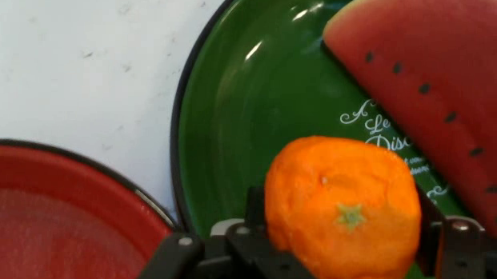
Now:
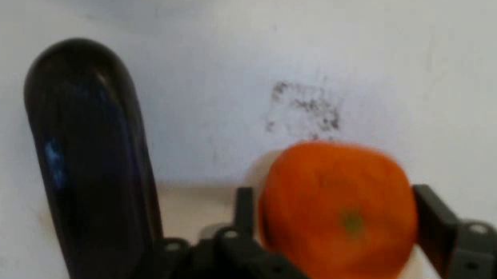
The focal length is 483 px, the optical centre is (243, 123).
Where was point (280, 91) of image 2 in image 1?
out of view
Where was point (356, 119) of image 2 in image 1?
out of view
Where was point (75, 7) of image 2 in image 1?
out of view
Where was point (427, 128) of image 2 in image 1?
out of view
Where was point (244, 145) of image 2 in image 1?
out of view
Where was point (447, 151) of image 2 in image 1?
out of view
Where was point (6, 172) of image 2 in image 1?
out of view
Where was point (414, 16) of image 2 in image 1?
out of view
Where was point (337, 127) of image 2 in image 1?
out of view
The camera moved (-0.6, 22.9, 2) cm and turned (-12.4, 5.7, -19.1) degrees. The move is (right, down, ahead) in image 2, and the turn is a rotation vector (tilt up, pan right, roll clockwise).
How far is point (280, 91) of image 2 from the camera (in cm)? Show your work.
Same point in image 1: out of view, so can't triangulate
Depth: about 22.1 cm
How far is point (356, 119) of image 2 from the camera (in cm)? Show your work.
Same point in image 1: out of view, so can't triangulate
Depth: about 22.3 cm
